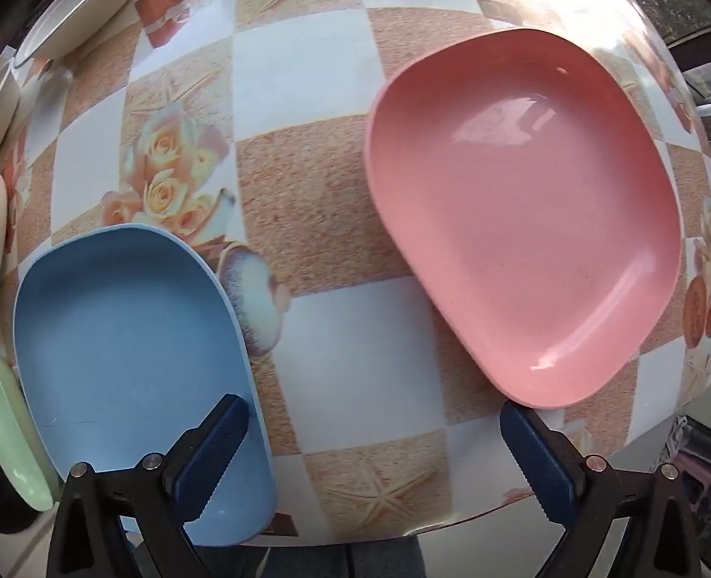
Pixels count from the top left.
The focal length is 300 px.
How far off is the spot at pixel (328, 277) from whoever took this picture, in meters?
0.112 meters
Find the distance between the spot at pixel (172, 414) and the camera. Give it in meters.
0.115 meters
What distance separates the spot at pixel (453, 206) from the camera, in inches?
4.0 inches
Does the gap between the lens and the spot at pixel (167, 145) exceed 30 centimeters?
No
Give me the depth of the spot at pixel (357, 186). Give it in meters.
0.110 meters
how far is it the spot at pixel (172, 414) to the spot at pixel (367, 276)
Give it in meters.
0.110 meters
